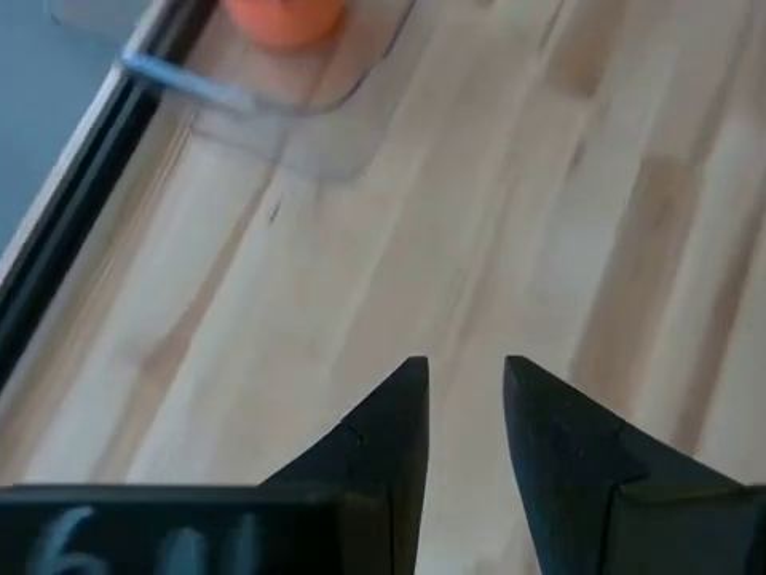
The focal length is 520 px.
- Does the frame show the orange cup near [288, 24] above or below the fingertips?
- above
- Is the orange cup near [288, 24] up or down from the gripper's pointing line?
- up
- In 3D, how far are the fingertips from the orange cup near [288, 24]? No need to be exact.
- 31 cm
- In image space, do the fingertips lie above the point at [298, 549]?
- yes
